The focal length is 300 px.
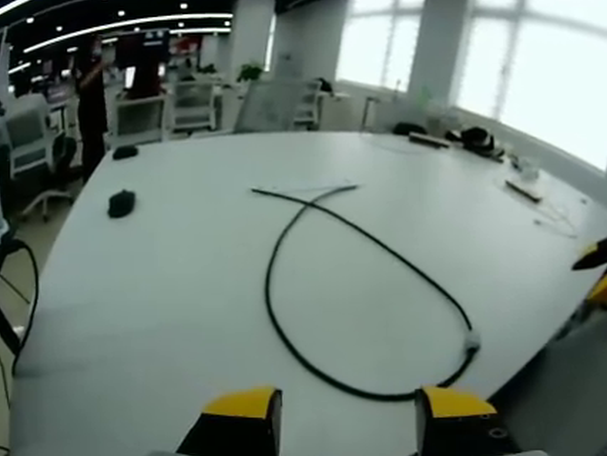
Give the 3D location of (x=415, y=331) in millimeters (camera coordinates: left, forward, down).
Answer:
(-140, 348, 130)

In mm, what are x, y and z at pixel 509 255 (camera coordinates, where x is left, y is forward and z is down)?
(-430, 527, 52)

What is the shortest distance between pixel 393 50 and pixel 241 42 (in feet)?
8.94

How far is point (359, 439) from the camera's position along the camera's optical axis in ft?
0.74

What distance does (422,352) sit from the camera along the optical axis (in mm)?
317

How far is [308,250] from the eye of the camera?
0.49 m

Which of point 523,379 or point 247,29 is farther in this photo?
point 247,29

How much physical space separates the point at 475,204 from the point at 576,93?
6.207 ft

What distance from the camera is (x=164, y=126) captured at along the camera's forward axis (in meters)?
2.02

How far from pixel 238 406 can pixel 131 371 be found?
10.39 inches

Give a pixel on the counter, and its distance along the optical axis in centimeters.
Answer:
(141, 294), 37.1 centimeters

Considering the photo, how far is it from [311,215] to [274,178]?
209mm

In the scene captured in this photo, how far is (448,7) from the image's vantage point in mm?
2132

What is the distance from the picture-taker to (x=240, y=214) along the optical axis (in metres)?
0.58

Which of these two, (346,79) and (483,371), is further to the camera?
(346,79)

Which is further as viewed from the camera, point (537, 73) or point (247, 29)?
point (247, 29)

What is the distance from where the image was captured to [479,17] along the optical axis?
1905 mm

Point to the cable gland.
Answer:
(469,338)

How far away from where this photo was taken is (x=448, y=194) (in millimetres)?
788
